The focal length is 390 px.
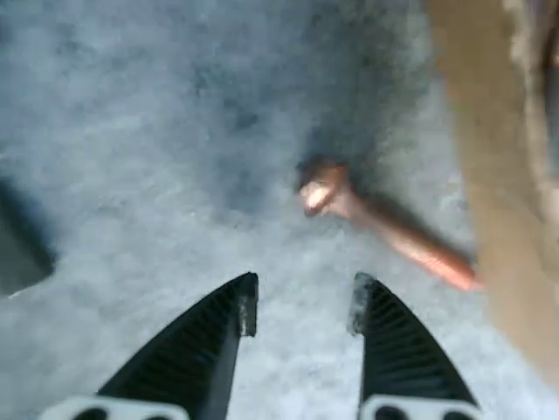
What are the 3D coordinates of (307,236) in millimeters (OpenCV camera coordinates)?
(7, 9, 140)

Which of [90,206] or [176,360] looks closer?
[176,360]

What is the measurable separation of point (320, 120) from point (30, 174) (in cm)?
9.4

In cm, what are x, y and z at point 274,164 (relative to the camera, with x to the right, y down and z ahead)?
(-0.5, -1.5, 13.0)

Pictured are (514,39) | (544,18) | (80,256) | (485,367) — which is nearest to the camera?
(514,39)

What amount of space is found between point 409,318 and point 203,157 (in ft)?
0.258

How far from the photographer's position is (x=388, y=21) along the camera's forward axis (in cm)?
12.0

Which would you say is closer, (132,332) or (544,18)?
(544,18)

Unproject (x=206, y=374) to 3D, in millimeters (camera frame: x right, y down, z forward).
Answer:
(-18, 36, 87)

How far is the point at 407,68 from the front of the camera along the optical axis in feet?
0.409

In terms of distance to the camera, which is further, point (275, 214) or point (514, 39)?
point (275, 214)

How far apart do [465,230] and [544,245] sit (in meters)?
0.050

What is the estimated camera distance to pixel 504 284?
12.9 cm

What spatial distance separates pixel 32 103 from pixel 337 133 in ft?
0.307

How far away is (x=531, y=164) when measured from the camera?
0.292 feet

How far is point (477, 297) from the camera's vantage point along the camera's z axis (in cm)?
15.3

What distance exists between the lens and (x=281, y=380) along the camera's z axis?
0.520ft

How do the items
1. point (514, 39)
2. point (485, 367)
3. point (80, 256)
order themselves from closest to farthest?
1. point (514, 39)
2. point (80, 256)
3. point (485, 367)

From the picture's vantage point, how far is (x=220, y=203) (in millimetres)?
133

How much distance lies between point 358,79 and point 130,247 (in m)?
0.094

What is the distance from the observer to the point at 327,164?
124 mm

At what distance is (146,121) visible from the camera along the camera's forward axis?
0.123 metres

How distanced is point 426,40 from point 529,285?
0.078 m
